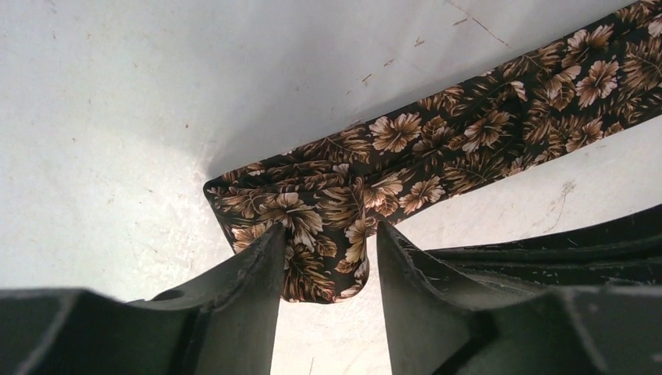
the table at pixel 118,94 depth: 13.0cm
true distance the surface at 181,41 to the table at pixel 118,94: 3.3cm
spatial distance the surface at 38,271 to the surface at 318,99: 16.0cm
